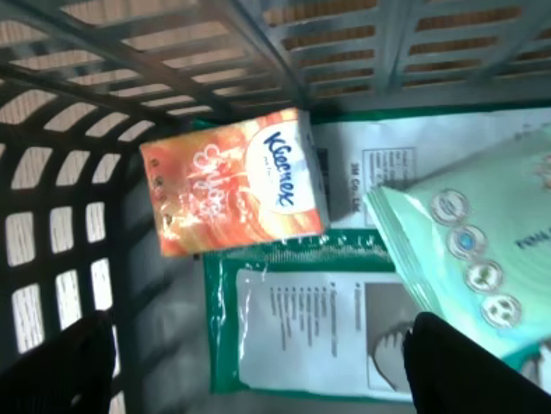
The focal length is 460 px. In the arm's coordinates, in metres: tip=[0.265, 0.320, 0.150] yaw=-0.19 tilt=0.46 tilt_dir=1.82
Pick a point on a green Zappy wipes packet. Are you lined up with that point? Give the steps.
Green Zappy wipes packet: pixel (550, 231)
Where the gripper would land: (307, 241)
Offset right in the picture ≈ 0.095 m
Offset up in the picture ≈ 0.011 m
Picture right, in the arm's axes = (cos(yaw), sin(yaw)) = (cos(-0.19), sin(-0.19)) = (0.982, -0.189)
Picture up, in the arm's axes = (-sin(yaw), cos(yaw)) = (0.189, 0.982)
Move = offset right × picture right + offset up × picture up = 0.095 × (0.982, -0.189) + 0.011 × (0.189, 0.982) = (0.095, -0.007) m
Goal = tip + move = (0.265, 0.320) + (0.095, -0.007) = (0.360, 0.313) m
Distance to move = √(0.095² + (-0.007)²) = 0.095 m
Lined up (within 0.02 m)? 0.095 ≥ 0.02, so no
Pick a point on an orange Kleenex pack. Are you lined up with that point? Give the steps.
Orange Kleenex pack: pixel (235, 185)
Where the gripper would land: (307, 241)
Offset right in the picture ≈ -0.026 m
Offset up in the picture ≈ 0.026 m
Picture right, in the arm's axes = (cos(yaw), sin(yaw)) = (cos(-0.19), sin(-0.19)) = (0.982, -0.189)
Picture up, in the arm's axes = (-sin(yaw), cos(yaw)) = (0.189, 0.982)
Move = offset right × picture right + offset up × picture up = -0.026 × (0.982, -0.189) + 0.026 × (0.189, 0.982) = (-0.021, 0.030) m
Goal = tip + move = (0.265, 0.320) + (-0.021, 0.030) = (0.244, 0.350) m
Distance to move = √((-0.021)² + 0.030²) = 0.037 m
Lined up (within 0.02 m)? 0.037 ≥ 0.02, so no
